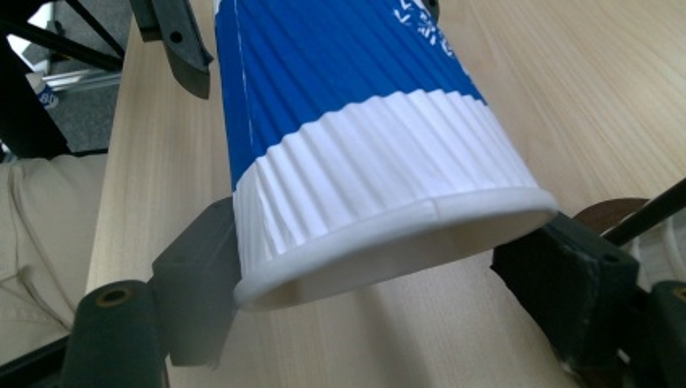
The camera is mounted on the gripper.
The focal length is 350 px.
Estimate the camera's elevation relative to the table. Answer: 16.4 cm
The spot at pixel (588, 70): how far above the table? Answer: 0.0 cm
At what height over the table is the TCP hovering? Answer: 6.2 cm
